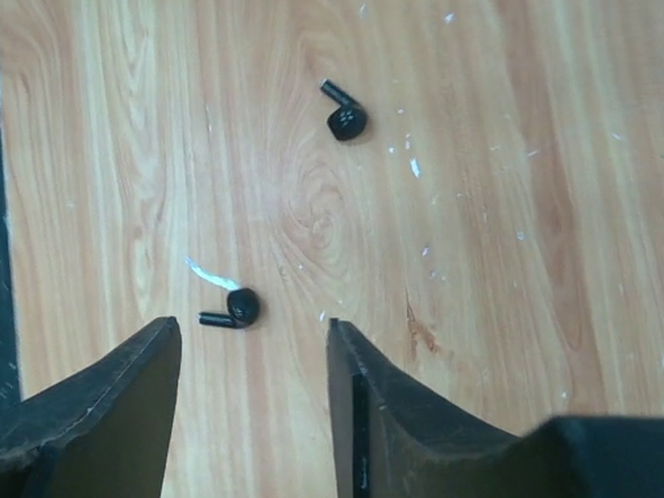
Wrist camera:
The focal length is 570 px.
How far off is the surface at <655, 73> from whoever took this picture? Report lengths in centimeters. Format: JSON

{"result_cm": 25.4}

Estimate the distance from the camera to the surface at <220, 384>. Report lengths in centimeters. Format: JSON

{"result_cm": 26.2}

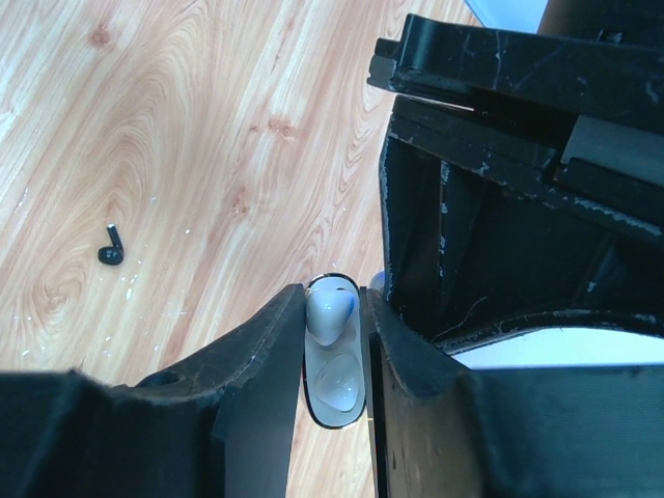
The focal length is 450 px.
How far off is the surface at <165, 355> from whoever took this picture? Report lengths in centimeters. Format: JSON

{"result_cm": 39.5}

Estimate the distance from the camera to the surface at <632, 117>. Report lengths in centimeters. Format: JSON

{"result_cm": 6.0}

